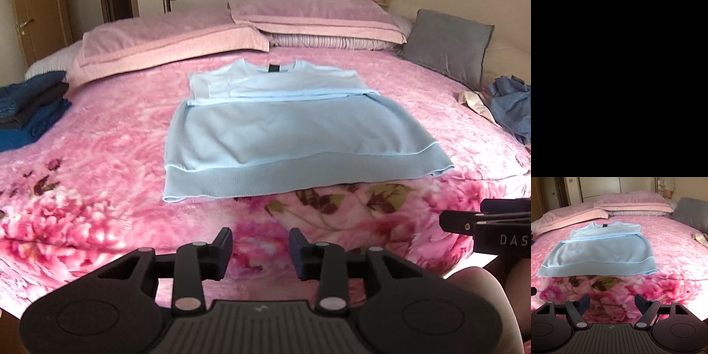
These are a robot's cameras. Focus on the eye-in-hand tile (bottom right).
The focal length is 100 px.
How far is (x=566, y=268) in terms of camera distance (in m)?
0.313

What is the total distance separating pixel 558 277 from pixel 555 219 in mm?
743

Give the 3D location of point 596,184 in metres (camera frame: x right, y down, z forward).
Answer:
(-0.457, -1.812, 1.650)

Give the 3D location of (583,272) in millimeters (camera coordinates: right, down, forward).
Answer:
(-111, 20, 297)

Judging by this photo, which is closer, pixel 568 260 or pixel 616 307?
pixel 616 307

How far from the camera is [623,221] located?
29.41 inches

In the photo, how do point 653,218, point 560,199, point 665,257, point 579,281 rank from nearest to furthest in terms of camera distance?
point 579,281 < point 665,257 < point 653,218 < point 560,199

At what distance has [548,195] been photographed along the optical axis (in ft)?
6.398

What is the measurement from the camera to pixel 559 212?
76.2 centimetres

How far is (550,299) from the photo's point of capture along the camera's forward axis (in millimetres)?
233

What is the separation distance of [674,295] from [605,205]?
33.90 inches

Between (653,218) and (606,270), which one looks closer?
(606,270)

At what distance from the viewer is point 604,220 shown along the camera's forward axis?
801 millimetres

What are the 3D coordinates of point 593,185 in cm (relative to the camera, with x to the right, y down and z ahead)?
(-52.4, -179.6, 165.4)

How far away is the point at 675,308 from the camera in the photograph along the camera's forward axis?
0.078 m

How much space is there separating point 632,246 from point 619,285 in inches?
8.10

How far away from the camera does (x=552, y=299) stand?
233 millimetres

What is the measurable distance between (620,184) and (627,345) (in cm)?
247.6

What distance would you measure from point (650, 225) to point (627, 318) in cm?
64.0

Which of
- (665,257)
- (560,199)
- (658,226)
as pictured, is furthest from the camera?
(560,199)

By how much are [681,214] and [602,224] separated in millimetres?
740

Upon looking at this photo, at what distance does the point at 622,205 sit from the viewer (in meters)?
0.795
